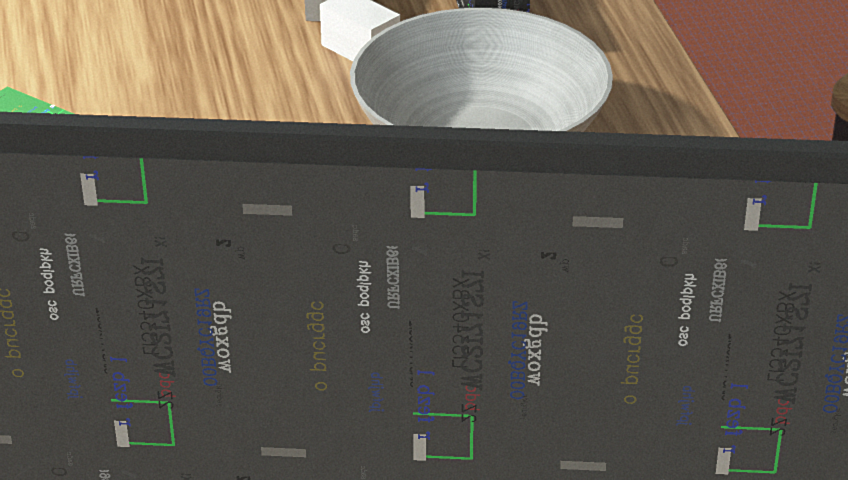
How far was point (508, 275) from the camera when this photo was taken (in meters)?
0.548

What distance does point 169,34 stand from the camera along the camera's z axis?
1.410m

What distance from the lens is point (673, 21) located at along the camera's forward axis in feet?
10.674

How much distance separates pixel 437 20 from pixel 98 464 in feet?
2.504

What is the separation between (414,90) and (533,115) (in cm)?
8.3

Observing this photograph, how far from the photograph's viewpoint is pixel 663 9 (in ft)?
10.781

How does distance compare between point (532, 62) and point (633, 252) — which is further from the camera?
point (532, 62)

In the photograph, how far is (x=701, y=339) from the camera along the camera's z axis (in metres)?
0.557

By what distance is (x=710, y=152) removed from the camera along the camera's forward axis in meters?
0.519

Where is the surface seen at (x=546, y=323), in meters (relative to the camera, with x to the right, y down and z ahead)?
(0.036, 0.024, 0.558)

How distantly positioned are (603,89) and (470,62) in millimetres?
117

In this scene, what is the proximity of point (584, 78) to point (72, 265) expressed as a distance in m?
0.773

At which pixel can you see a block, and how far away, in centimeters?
(353, 24), 135.9 centimeters

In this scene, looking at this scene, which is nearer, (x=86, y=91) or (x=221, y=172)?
(x=221, y=172)

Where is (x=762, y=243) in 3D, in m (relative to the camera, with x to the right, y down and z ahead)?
(0.094, 0.001, 0.535)

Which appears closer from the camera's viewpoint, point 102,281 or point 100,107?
point 102,281

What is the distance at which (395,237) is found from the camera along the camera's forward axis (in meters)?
0.543

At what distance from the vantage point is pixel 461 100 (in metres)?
1.325
